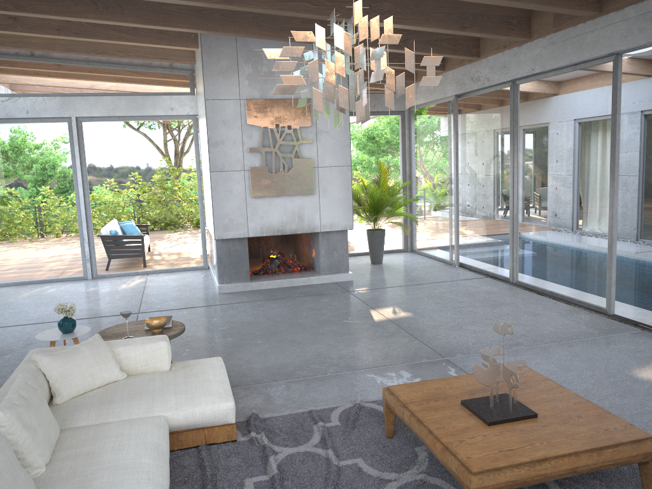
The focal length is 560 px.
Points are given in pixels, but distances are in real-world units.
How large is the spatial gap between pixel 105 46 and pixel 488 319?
6.91 metres

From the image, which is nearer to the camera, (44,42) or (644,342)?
(644,342)

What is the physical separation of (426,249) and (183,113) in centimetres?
490

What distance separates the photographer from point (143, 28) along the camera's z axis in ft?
25.4

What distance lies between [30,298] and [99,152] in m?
2.63

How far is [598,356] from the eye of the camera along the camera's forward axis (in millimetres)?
4905

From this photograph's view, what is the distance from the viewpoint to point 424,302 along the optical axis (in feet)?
23.1

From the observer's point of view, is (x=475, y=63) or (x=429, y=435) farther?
(x=475, y=63)

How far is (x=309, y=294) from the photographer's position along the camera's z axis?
25.3ft

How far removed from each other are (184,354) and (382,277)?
3913 mm

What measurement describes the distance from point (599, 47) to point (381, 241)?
473 centimetres

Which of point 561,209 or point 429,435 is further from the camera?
point 561,209

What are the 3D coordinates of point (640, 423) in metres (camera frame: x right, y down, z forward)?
(2.04, 1.16, 3.67)

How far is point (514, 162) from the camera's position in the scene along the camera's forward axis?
24.9 ft

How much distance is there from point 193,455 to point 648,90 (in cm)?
1055

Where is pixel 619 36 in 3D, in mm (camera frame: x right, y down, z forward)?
(2873, -2037, 5533)

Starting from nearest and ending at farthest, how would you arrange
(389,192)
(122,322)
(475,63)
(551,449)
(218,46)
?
(551,449) < (122,322) < (218,46) < (475,63) < (389,192)

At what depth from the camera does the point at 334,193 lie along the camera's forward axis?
827 cm

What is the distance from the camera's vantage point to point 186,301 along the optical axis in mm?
7602

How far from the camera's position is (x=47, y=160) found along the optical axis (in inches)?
361

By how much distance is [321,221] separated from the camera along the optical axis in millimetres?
8274

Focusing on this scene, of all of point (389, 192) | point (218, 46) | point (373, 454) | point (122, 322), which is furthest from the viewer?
point (389, 192)

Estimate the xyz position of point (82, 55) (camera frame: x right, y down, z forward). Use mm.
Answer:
(-3934, -3050, 9121)
